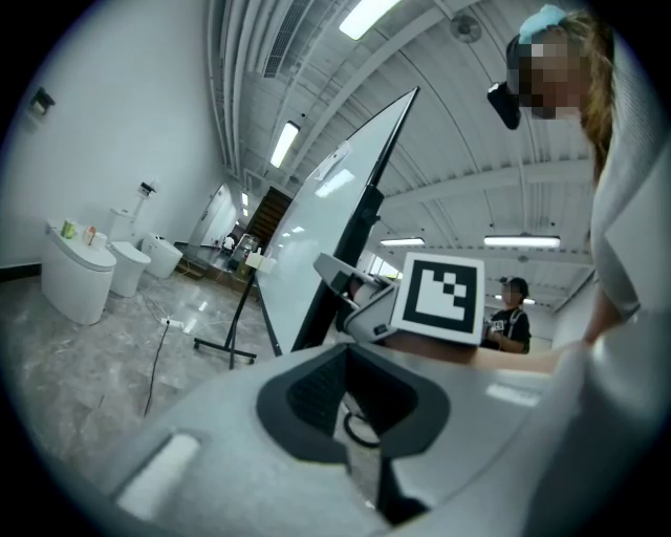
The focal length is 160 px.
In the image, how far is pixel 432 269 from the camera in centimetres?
9.9

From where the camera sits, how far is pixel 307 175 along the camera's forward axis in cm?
287.8

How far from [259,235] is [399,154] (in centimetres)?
442.9

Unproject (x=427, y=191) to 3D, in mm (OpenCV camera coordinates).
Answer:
(1225, -1053, 1926)

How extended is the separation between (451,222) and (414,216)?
2.198 ft

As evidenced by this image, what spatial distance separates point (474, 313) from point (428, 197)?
95.32 inches

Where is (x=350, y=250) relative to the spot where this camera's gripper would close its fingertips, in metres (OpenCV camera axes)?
(0.008, -0.077, 0.118)

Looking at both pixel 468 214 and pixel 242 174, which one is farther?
pixel 242 174

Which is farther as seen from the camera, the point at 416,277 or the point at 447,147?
the point at 447,147

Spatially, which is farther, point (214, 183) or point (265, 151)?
point (214, 183)

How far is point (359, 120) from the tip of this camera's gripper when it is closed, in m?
2.157

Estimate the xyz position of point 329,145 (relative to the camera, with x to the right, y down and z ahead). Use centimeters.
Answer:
(-14.2, -174.1, 193.8)

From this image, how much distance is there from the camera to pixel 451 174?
155.1cm

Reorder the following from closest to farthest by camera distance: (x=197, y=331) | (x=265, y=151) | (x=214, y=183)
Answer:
(x=197, y=331)
(x=265, y=151)
(x=214, y=183)

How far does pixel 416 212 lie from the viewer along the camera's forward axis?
8.430 ft

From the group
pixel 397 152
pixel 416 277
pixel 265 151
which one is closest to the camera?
pixel 416 277

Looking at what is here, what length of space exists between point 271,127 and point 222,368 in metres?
3.090

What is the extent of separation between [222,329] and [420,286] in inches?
78.57

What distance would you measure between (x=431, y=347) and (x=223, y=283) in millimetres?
3708

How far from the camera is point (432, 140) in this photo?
127.0 centimetres

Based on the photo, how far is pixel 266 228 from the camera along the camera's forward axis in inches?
181.70

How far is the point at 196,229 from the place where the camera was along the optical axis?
3.196 m

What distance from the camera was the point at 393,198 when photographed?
8.049 feet

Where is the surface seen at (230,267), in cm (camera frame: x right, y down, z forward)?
(-274.4, 3.7, 350.1)

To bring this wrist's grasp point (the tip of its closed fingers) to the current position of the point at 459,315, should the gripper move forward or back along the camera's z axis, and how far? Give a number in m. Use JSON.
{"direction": "back", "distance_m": 0.027}

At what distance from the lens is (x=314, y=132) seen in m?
1.676

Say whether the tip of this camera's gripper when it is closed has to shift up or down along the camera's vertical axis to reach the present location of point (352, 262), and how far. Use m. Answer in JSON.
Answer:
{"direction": "up", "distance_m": 0.059}
